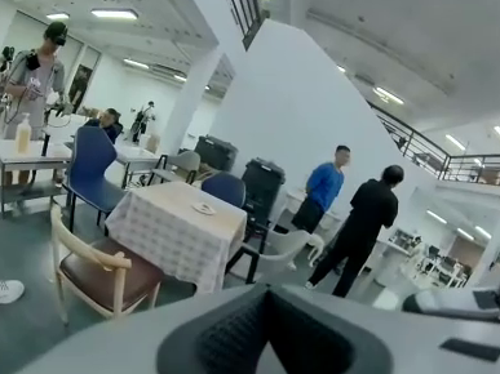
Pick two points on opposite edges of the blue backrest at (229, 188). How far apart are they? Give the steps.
Actual size ≈ 38.8 cm
Edge pixels: (208, 179), (244, 195)
Apparent size = sqrt((244 - 208)^2 + (195 - 179)^2) = 39 px
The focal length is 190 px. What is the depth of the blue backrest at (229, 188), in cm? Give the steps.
Distance from the camera = focal length * actual size / apparent size = 190 * 38.8 / 39 = 189.0 cm
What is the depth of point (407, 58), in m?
4.36
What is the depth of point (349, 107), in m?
3.18
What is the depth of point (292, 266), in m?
2.38
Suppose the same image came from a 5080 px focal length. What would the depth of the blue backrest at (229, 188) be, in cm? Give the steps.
Distance from the camera = focal length * actual size / apparent size = 5080 * 38.8 / 39 = 5053.9 cm
